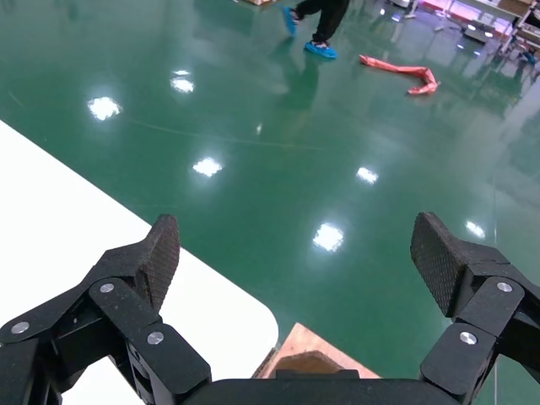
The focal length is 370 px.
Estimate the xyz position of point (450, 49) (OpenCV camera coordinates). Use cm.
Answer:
(186.5, -158.7, 378.2)

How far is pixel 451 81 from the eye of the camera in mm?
3221

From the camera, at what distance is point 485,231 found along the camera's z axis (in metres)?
1.977

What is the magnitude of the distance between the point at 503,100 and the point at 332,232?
2.610m

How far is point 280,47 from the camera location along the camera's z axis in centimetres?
284.1

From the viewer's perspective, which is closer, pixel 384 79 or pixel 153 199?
pixel 153 199

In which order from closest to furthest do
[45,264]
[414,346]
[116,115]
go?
[45,264], [414,346], [116,115]

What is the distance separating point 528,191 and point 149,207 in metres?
2.338

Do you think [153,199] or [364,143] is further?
[364,143]

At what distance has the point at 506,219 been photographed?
2089 millimetres

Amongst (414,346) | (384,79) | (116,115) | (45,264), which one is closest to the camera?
(45,264)

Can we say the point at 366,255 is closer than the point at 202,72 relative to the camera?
Yes

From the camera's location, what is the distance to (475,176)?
230.0cm

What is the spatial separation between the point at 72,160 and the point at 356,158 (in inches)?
55.56

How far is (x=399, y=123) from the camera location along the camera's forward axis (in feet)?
8.089

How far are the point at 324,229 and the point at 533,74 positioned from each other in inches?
146.76

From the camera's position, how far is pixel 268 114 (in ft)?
7.071

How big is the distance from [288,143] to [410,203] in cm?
72.1

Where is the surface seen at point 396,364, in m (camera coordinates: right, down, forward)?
(0.441, 0.569, 1.270)

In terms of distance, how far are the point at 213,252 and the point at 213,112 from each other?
0.944 metres

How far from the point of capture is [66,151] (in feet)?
5.231

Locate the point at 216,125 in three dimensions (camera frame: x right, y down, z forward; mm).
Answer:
(-285, -410, 1964)

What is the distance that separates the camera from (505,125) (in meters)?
2.907
